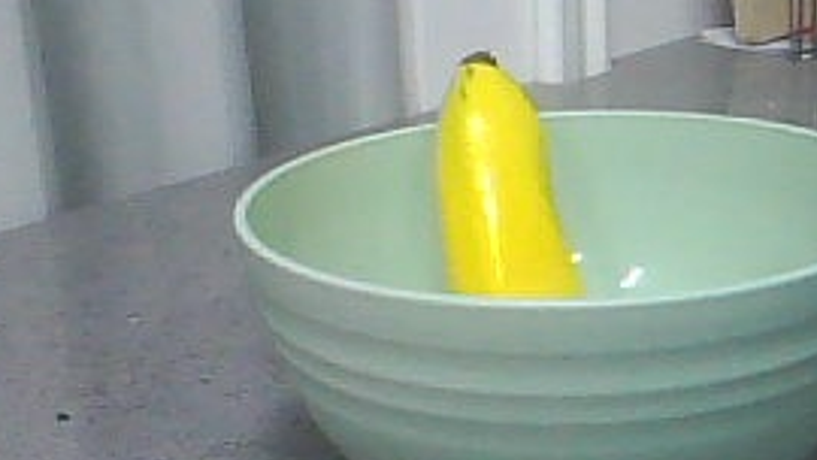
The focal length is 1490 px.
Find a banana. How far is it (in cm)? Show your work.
Pixel: (506, 246)
Edges: (439, 196), (548, 169)
Size in the image = sqrt((548 - 439)**2 + (196 - 169)**2) = 112 px
Real size ~ 3.7 cm
Distance from the camera = focal length * real size / size in the image = 1490 * 3.7 / 112 = 49.2 cm
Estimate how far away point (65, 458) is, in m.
0.498
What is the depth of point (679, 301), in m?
0.344
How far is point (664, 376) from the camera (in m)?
0.353
